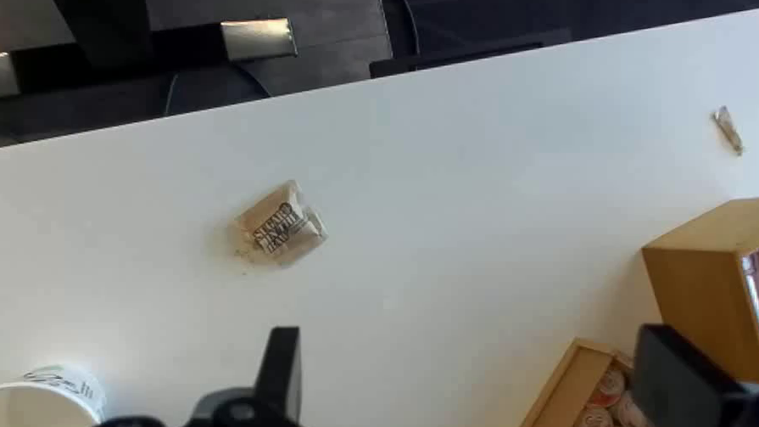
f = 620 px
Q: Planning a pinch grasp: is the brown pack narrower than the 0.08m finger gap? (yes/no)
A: Yes
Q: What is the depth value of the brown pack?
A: 0.447m
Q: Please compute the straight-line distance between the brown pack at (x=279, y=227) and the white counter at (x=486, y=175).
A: 0.171m
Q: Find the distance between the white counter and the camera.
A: 0.494m
